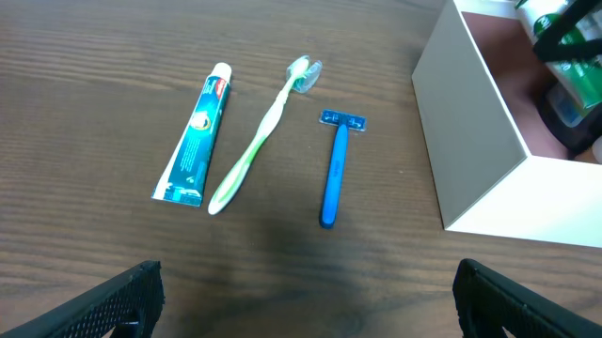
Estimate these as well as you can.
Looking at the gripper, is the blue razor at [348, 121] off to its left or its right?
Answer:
Right, no doubt.
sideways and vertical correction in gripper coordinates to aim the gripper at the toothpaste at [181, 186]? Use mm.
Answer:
It's 87 mm to the left and 35 mm down in the gripper's frame.
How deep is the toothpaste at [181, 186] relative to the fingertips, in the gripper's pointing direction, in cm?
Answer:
About 12.0 cm along the axis.
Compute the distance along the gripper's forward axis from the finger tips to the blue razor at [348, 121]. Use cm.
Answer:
Around 20.0 cm forward.
